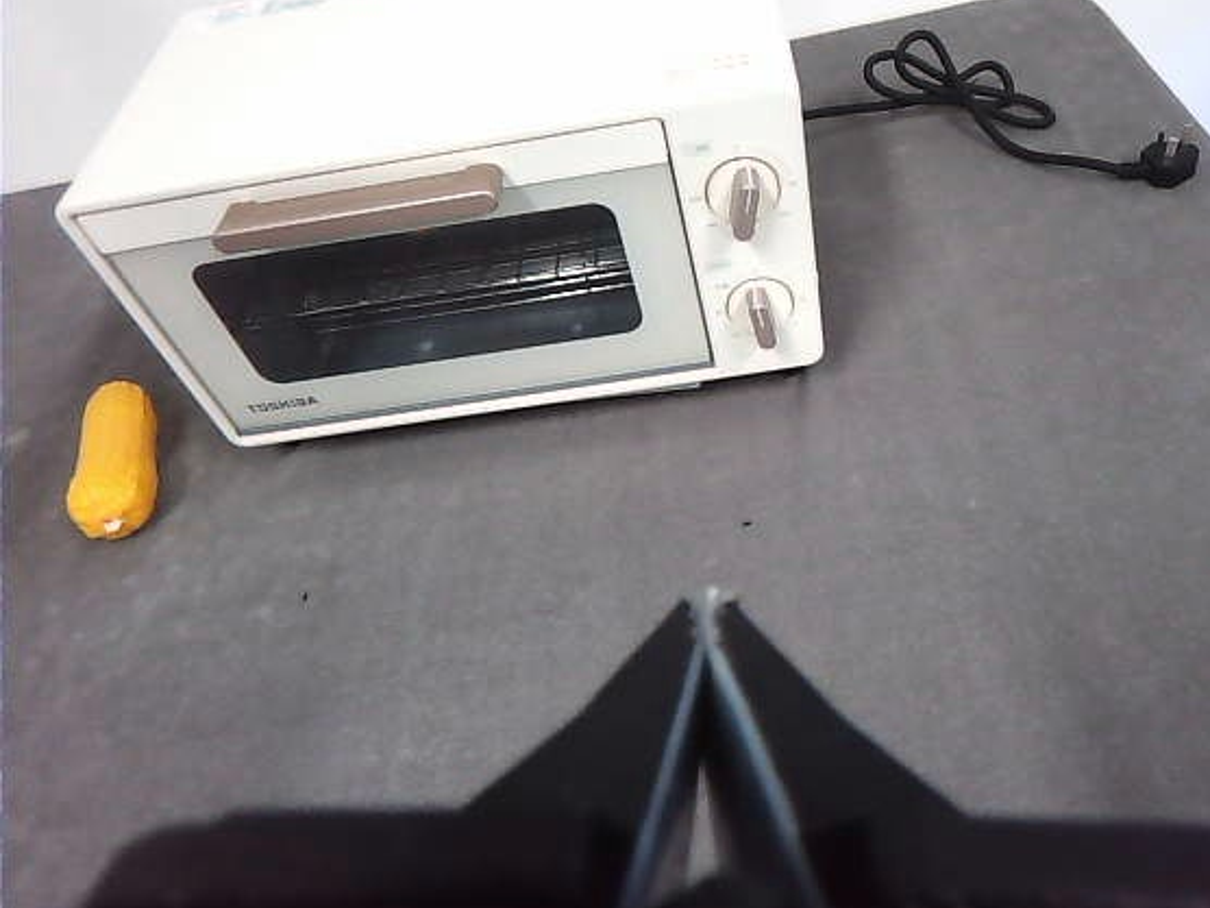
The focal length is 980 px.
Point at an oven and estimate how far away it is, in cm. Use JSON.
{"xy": [438, 44], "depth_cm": 52.0}
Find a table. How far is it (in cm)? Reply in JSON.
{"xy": [1045, 480], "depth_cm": 52.8}
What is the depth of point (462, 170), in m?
0.461
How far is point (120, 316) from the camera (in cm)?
74.0
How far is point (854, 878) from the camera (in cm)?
6.1
